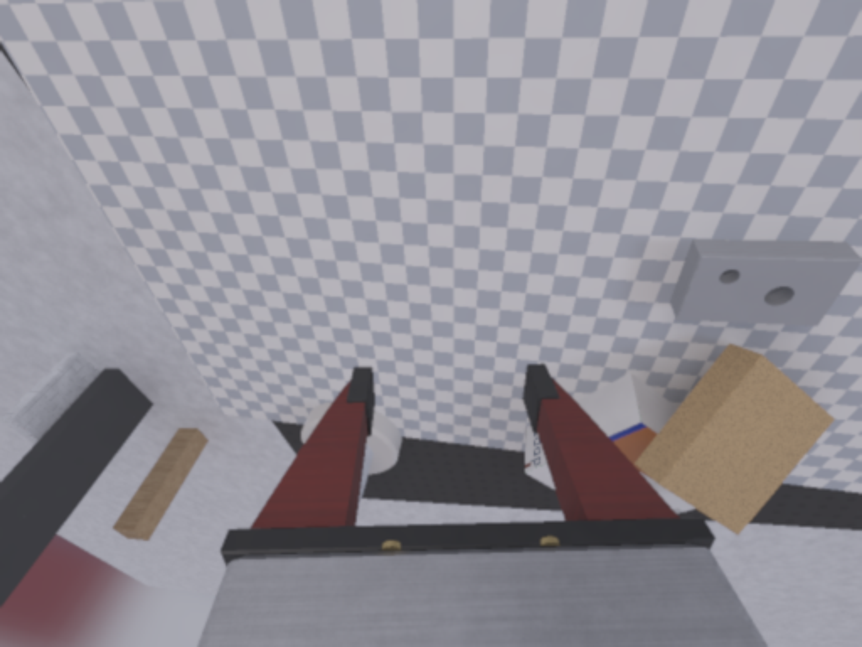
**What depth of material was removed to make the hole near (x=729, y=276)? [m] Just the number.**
0.008

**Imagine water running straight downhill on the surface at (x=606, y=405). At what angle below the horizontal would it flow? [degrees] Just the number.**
90

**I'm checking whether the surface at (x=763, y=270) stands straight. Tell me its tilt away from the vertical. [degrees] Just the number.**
90

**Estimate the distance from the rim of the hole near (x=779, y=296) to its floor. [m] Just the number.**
0.010

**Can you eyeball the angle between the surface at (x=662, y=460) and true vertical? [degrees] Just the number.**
0

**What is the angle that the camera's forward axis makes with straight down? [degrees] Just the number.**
44

